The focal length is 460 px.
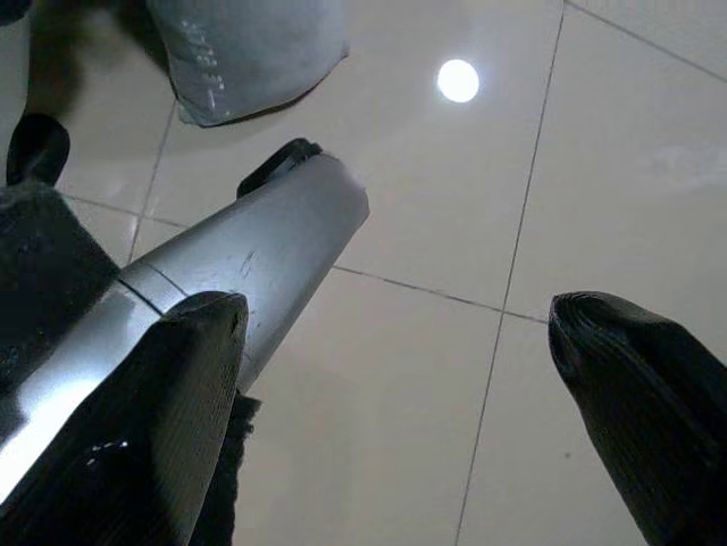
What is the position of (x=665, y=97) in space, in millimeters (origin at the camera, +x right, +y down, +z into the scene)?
(574, -325, 876)

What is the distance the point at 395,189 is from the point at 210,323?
0.64 m

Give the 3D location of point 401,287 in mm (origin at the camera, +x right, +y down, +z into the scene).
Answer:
(60, 27, 701)

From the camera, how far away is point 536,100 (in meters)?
0.79

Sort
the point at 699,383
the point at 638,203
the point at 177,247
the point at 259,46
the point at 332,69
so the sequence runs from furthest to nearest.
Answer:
the point at 638,203 > the point at 332,69 > the point at 259,46 > the point at 177,247 > the point at 699,383

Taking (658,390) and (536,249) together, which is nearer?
(658,390)

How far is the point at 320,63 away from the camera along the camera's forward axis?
2.011 feet

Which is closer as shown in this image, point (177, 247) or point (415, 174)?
point (177, 247)

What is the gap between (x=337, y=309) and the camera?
669 mm

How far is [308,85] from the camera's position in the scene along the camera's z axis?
638mm

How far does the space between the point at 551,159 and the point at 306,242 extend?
689 millimetres

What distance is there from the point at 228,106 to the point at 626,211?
0.70 m

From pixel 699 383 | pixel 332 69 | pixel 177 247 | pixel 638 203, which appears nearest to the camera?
pixel 699 383

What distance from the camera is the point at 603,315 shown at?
0.08 m

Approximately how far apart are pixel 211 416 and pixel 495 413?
731 millimetres

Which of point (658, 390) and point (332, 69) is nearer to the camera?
point (658, 390)

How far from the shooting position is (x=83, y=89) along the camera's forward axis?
0.58 meters

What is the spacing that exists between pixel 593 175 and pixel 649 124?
0.17m

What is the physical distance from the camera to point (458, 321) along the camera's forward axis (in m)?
0.73

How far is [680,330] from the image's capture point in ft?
0.24

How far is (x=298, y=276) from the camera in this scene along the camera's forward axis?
0.22 meters

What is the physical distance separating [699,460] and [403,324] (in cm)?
64.1

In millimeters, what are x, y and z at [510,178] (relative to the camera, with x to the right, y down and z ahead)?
(246, -151, 767)
